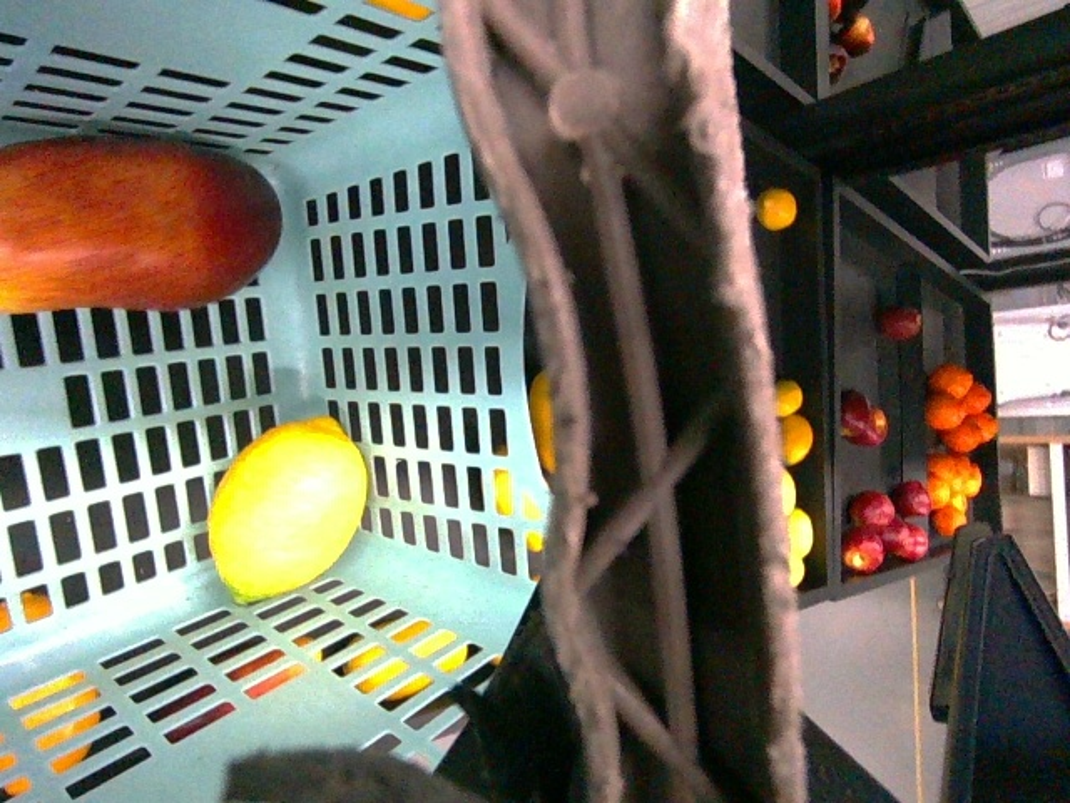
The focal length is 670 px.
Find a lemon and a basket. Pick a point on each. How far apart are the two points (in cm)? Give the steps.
Lemon: at (288, 506), depth ≈ 29.2 cm
Basket: at (380, 322), depth ≈ 30.4 cm
Difference across the image ≈ 9.0 cm
Depth difference = 30.4 - 29.2 = 1.2 cm
Total distance = √(difference across the image² + depth difference²) = √(9.0² + 1.2²) = 9.1 cm
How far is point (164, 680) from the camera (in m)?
0.257
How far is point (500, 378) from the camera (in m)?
0.274
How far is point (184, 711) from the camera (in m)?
0.237
